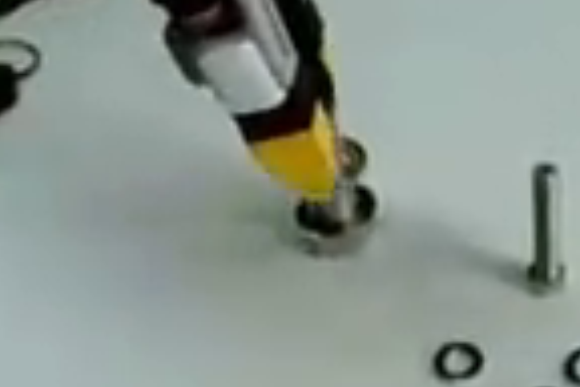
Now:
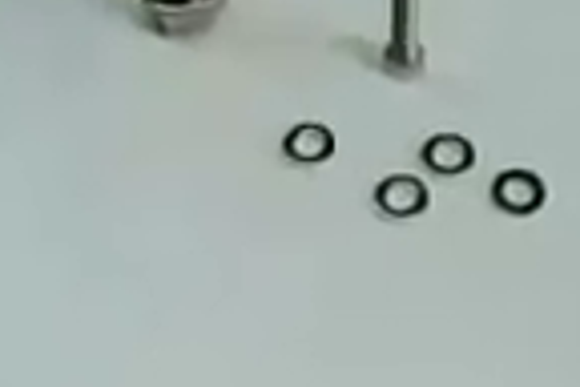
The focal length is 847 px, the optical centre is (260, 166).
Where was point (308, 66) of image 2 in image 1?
[455, 287]
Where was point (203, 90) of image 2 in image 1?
[353, 312]
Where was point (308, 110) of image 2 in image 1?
[456, 330]
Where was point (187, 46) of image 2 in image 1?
[338, 268]
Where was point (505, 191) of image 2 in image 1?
out of view
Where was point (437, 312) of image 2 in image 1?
out of view
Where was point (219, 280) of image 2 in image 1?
out of view
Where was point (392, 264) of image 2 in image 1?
out of view
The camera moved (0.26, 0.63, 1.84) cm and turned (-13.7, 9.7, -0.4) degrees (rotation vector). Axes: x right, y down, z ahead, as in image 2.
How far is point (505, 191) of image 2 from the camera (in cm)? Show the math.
In image 1: out of view, so can't triangulate
Depth by eye ~ 28.2 cm
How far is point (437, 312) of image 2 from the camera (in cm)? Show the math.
In image 1: out of view, so can't triangulate
Depth by eye ~ 25.9 cm
